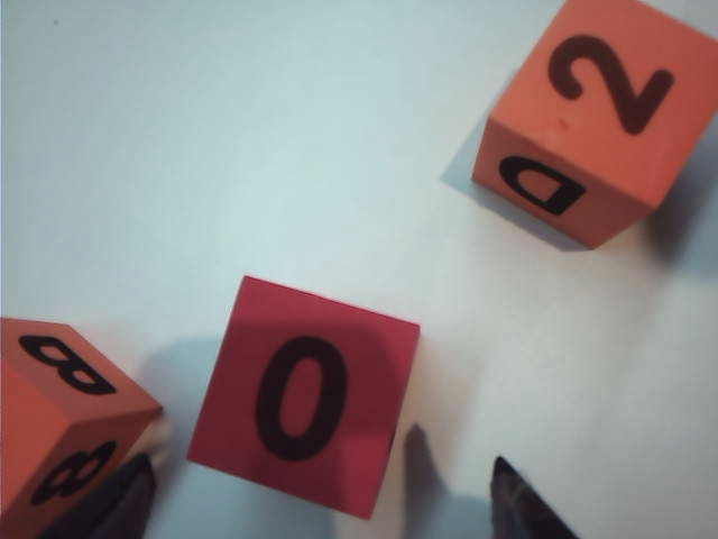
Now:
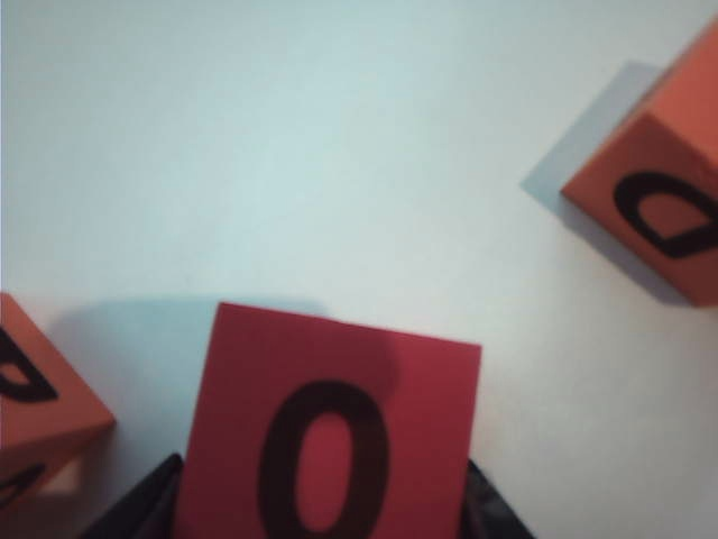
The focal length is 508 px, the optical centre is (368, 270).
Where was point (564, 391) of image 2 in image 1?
[496, 332]
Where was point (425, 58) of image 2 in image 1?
[353, 94]
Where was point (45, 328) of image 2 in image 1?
[103, 351]
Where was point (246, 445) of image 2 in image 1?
[244, 390]
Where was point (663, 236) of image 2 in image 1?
[543, 200]
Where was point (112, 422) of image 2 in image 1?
[159, 408]
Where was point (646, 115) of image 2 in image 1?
[489, 119]
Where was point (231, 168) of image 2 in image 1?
[218, 204]
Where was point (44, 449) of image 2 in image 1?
[112, 428]
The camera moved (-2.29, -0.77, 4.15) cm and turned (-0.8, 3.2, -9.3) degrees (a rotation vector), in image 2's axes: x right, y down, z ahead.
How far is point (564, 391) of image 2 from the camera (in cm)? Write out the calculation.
Match in image 1: (496, 332)
Lens distortion: small
Without the rotation = (496, 332) rotated by (0.8, -3.2, 9.3) degrees = (455, 341)
Parallax in x = 455 − 564 = -109 px
Pixels from centre = 455 − 368 = 87 px
Depth = (focal length × move right − pixels from centre × move ahead) / parallax = (508 × (-2.29) − 87 × 4.15) / (-109) = (-1163.32 − 361.05) / (-109) = -1524.37 / (-109) = 14.0 cm
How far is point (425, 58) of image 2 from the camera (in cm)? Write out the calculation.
Match in image 1: (353, 94)
Lens distortion: small
Without the rotation = (353, 94) rotated by (0.8, -3.2, 9.3) degrees = (354, 83)
Parallax in x = 354 − 425 = -71 px
Pixels from centre = 354 − 368 = -14 px
Depth = (focal length × move right − pixels from centre × move ahead) / parallax = (508 × (-2.29) − (-14) × 4.15) / (-71) = (-1163.32 − (-58.1)) / (-71) = -1105.22 / (-71) = 15.6 cm
